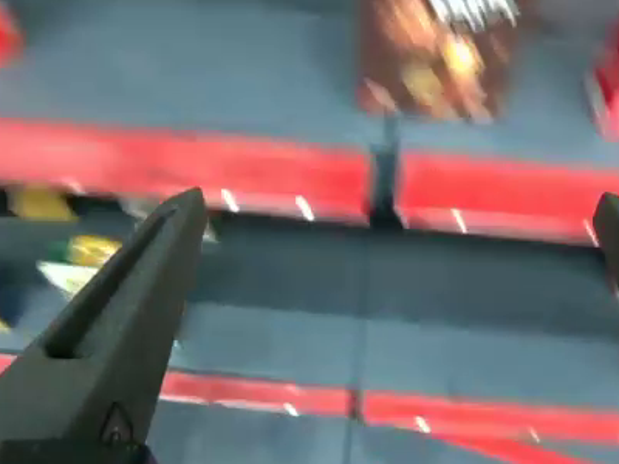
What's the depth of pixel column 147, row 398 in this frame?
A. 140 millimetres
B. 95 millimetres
B
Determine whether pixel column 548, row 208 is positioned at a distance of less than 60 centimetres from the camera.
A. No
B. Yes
B
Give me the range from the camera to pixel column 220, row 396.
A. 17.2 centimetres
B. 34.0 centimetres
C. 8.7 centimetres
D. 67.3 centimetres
D
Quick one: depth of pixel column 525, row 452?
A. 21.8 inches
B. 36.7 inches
B
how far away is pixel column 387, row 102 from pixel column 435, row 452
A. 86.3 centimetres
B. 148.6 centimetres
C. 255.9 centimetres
A
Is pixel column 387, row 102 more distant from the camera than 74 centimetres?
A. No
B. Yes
A
